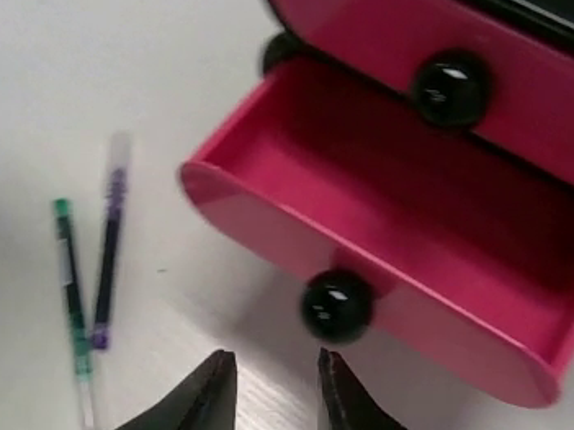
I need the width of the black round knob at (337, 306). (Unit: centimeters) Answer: Approximately 2.7 cm.
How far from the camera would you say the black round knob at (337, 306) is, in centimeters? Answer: The black round knob at (337, 306) sits about 24.7 cm away.
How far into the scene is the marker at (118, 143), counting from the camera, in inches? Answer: About 15.8 in from the camera.
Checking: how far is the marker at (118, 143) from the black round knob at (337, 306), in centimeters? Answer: My estimate is 22.6 cm.
